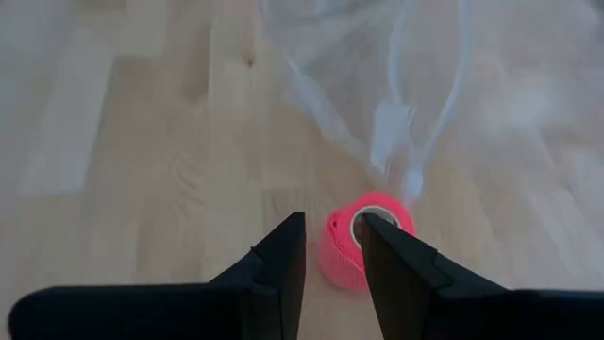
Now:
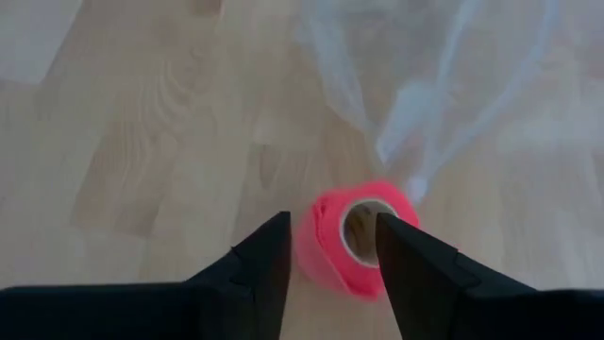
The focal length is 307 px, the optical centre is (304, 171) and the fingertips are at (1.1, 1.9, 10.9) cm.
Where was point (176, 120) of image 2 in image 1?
[195, 189]
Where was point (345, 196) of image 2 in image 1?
[349, 209]
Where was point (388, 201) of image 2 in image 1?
[384, 206]
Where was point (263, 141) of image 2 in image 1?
[270, 187]
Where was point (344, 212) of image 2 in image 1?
[351, 222]
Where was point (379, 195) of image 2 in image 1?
[376, 203]
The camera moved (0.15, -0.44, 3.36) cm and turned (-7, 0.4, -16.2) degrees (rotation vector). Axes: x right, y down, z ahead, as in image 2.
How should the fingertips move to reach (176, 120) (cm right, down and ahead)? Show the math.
In image 1: (195, 189)
Lens distortion: small, but the shift is too small to rely on once the turn is undone
Estimated depth ≈ 18.8 cm
Right of the camera = (x − centre x) × depth ÷ focal length = (176 − 304) × 18.8 ÷ 307 = -7.8 cm
Down from the camera = (y − centre y) × depth ÷ focal length = (120 − 171) × 18.8 ÷ 307 = -3.1 cm
Offset = (right, down, depth) − fingertips = (-7.8, -3.1, 18.8) − (1.1, 1.9, 10.9) = (-8.9, -5.0, 7.9) cm
Between the fingers? no
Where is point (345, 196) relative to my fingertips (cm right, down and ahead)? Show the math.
In image 1: (349, 209)
Lens distortion: small, but the shift is too small to rely on once the turn is undone
Estimated depth ≈ 13.6 cm
Right of the camera = (x − centre x) × depth ÷ focal length = (345 − 304) × 13.6 ÷ 307 = 1.8 cm
Down from the camera = (y − centre y) × depth ÷ focal length = (196 − 171) × 13.6 ÷ 307 = 1.1 cm
Offset = (right, down, depth) − fingertips = (1.8, 1.1, 13.6) − (1.1, 1.9, 10.9) = (0.7, -0.8, 2.7) cm
Between the fingers? no
